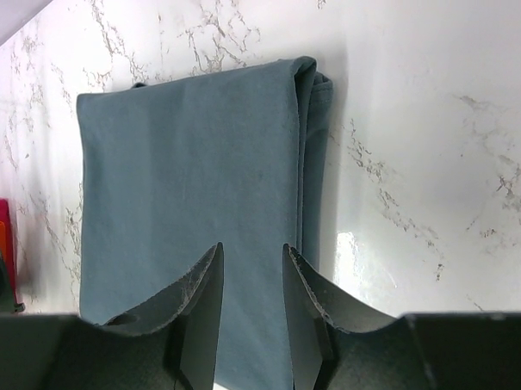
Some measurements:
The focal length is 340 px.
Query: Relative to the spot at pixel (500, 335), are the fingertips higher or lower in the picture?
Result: higher
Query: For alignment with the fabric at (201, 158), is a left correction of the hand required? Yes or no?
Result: yes
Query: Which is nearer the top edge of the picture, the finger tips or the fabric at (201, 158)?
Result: the fabric at (201, 158)
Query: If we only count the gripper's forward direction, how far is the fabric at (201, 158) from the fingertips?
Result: 9.4 cm
